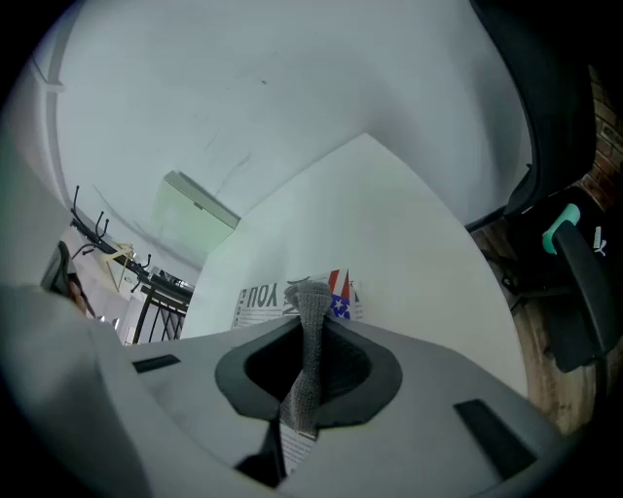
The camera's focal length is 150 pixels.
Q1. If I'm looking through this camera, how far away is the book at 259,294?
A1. I'd estimate 17.4 cm.

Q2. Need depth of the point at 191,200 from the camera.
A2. Depth: 41.1 cm.

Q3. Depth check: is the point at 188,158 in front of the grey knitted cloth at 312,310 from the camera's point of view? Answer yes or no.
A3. no

